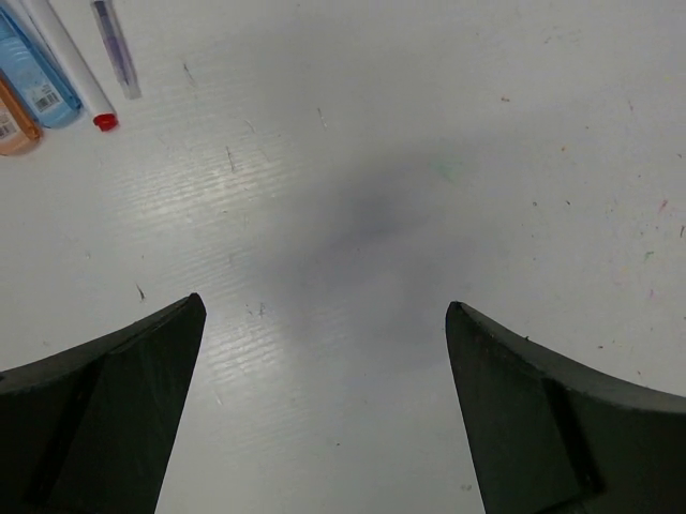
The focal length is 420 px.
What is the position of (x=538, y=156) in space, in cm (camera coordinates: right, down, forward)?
(13.9, -7.2, 29.3)

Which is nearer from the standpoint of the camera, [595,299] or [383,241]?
[383,241]

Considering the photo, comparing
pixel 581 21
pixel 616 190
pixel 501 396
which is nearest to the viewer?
pixel 501 396

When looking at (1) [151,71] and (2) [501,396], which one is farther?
(1) [151,71]

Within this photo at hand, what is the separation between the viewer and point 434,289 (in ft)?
0.979

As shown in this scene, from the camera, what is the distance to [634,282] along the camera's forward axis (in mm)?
316

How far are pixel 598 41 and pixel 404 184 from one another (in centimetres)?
16.8

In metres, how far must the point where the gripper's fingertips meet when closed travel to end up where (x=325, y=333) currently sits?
0.149

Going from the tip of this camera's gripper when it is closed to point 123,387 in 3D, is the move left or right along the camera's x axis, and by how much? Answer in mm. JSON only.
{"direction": "left", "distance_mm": 44}

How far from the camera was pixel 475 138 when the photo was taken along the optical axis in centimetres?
28.6

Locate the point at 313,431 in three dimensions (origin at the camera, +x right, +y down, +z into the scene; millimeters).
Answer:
(-20, 125, 304)

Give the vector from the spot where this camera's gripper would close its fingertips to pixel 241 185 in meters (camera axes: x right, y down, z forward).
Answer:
(-0.059, -0.066, 0.123)

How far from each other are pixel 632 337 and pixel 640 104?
0.573ft

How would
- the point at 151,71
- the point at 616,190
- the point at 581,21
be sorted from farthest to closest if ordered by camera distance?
the point at 616,190 → the point at 581,21 → the point at 151,71

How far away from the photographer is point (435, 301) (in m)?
0.300

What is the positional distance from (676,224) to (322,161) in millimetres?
272

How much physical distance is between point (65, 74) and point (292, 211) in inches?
6.22

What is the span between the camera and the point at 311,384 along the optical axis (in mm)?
298

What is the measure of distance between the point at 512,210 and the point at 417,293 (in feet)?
0.295

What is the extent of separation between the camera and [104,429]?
8.8 cm

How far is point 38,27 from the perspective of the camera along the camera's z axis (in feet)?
0.804

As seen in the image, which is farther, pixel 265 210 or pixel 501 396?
pixel 265 210

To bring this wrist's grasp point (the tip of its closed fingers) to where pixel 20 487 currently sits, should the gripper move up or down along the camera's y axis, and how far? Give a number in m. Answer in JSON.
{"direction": "down", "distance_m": 0.020}

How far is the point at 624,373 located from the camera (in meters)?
0.328

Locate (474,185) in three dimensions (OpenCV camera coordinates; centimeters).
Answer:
(9.2, -5.1, 29.1)

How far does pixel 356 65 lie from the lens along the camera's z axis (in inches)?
10.62

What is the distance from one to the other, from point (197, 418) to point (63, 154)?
19.3 centimetres
